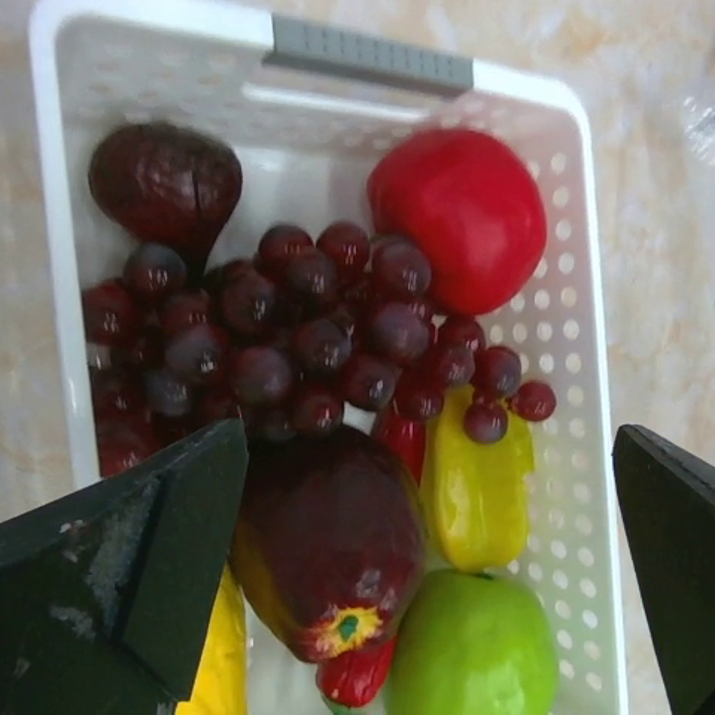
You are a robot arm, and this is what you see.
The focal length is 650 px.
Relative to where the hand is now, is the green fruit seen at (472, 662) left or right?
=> right
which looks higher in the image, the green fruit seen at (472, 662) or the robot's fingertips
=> the robot's fingertips
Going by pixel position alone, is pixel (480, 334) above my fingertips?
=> yes
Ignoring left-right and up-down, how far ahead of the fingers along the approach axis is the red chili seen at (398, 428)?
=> 78 mm
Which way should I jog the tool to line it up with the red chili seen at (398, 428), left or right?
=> left
